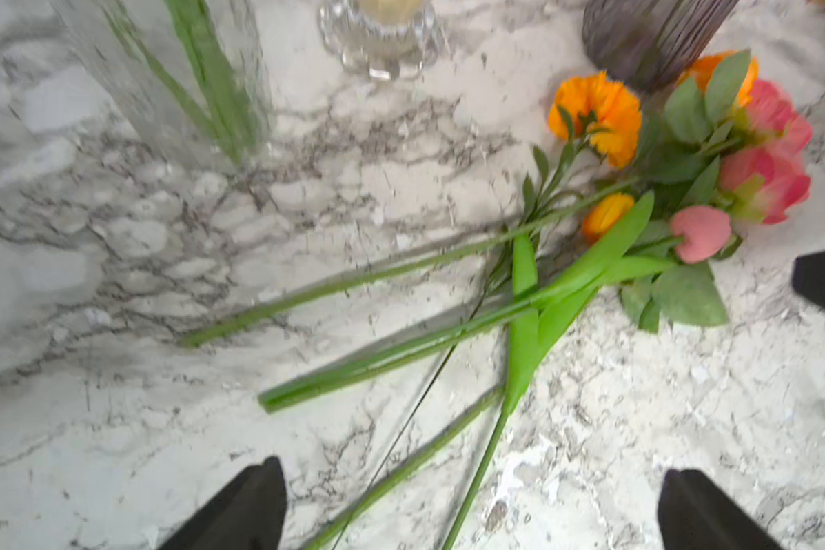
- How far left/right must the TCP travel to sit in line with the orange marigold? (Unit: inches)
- About 3.9 in to the right, I think.
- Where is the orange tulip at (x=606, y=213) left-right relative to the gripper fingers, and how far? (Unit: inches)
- Should be 3.9 in to the right.
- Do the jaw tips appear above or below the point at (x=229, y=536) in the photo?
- The jaw tips appear above the point at (x=229, y=536) in the photo.
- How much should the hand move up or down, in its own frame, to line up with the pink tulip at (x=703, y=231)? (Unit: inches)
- It's 2.5 in down in the gripper's frame.
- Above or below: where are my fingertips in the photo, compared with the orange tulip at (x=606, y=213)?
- In the photo, the fingertips are below the orange tulip at (x=606, y=213).
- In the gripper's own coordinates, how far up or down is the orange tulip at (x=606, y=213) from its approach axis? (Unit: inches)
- Shift 2.3 in down.
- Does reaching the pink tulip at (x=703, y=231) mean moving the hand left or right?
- Going by the photo, right.
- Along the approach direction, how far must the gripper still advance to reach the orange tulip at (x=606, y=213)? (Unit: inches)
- Around 9.6 in to go.
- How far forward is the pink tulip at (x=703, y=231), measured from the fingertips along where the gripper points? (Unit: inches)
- That'd be 9.0 in.
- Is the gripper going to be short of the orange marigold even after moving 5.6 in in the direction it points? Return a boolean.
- True
